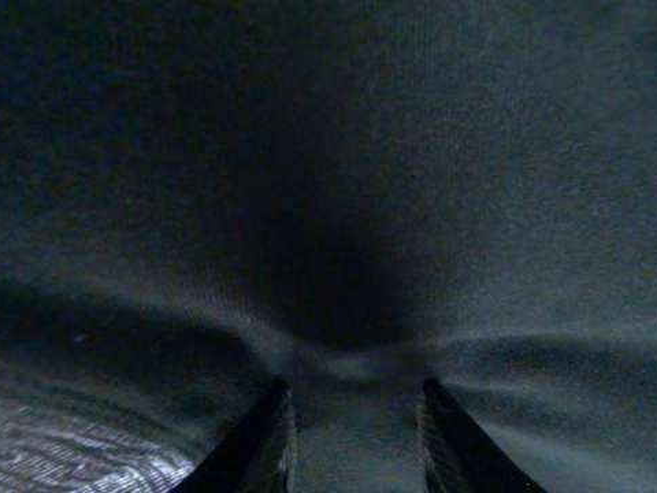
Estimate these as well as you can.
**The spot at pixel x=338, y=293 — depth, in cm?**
8.7 cm

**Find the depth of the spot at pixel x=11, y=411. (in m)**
0.105 m

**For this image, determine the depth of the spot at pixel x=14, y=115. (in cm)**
7.6 cm

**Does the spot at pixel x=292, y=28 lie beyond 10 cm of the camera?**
no

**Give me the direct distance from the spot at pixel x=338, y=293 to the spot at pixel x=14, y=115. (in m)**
0.063 m

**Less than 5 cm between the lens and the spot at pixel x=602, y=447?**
no

